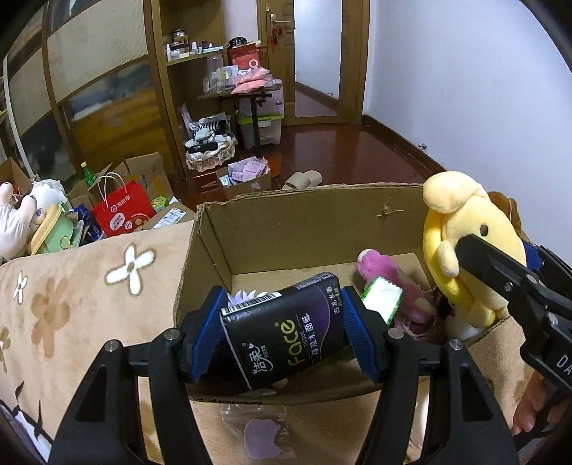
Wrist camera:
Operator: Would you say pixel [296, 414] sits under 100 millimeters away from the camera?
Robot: No
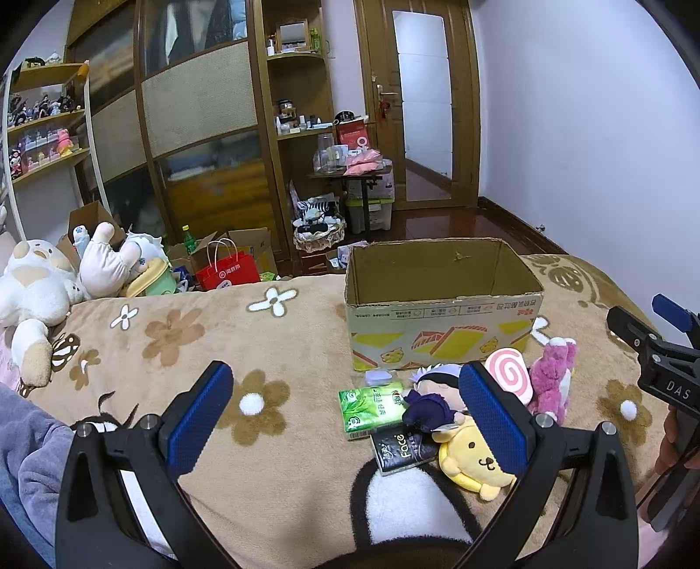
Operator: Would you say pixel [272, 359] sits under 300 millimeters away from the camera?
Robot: No
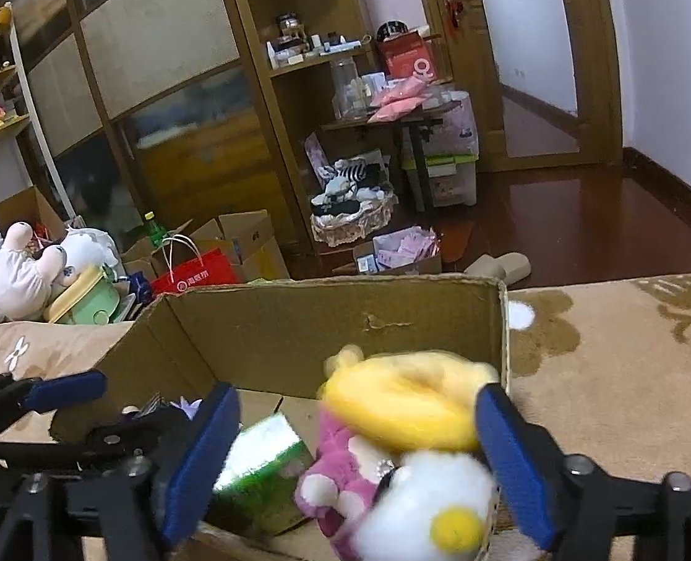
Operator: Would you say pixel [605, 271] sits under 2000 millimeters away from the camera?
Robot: Yes
